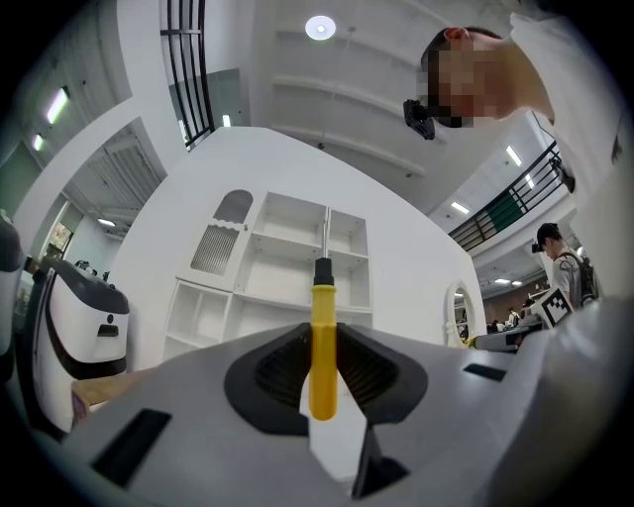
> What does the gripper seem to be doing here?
Holding a tool upright
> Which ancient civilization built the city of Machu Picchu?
The Inca built Machu Picchu in the mountains of Peru.
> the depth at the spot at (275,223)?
About 1071 mm.
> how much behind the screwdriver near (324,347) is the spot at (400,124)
About 3076 mm.
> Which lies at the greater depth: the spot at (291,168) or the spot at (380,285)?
The spot at (291,168).
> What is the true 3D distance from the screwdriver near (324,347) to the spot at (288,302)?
About 599 mm.
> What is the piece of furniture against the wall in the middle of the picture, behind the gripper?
It is a white shelving unit with open compartments.
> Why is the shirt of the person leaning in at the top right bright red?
It isn't red; it's white.
